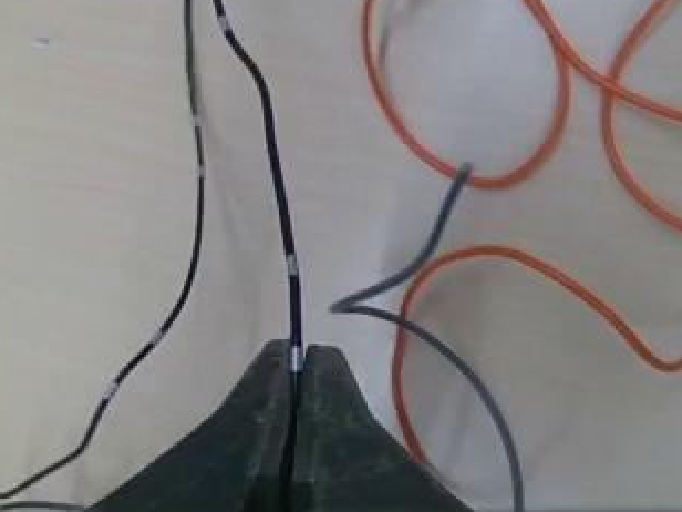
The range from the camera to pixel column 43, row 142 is 219mm.
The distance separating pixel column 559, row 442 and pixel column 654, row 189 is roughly 59mm.
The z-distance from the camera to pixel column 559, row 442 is 192mm.
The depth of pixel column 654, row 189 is 181mm.
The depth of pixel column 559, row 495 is 193mm.
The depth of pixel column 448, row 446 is 199mm.
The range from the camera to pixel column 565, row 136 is 185mm.
